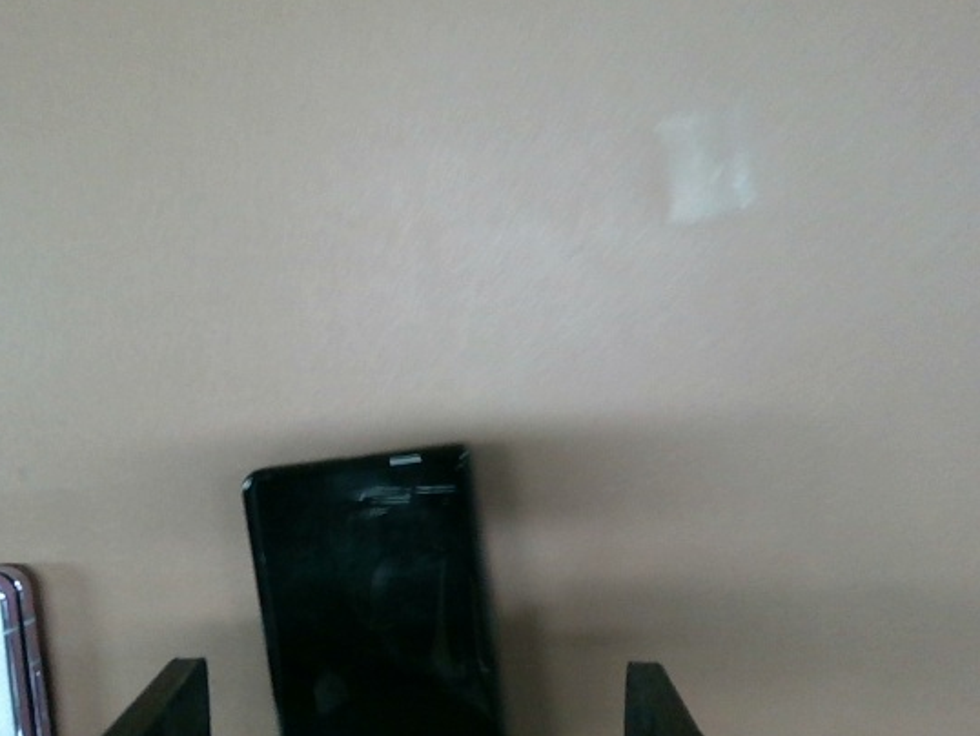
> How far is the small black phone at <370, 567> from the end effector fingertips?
48 millimeters
